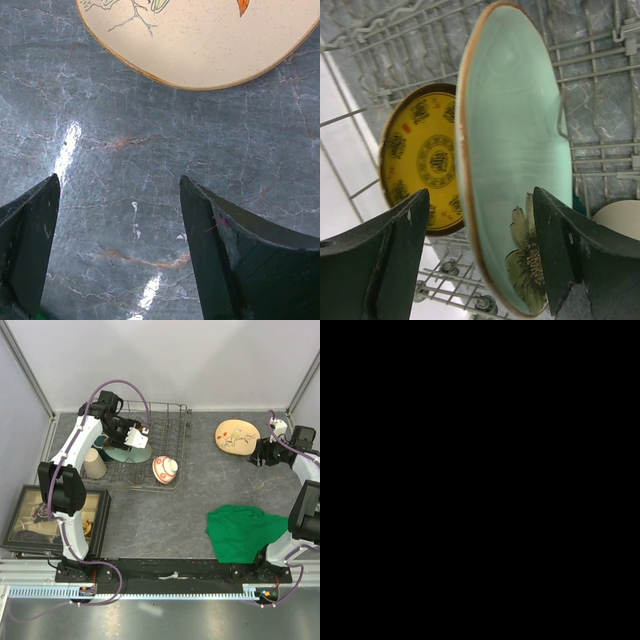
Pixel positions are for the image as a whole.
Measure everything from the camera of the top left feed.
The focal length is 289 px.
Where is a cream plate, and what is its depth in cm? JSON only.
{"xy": [205, 27], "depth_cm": 22.9}
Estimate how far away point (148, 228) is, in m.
0.25
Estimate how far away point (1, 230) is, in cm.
8.1
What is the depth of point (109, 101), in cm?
25.8
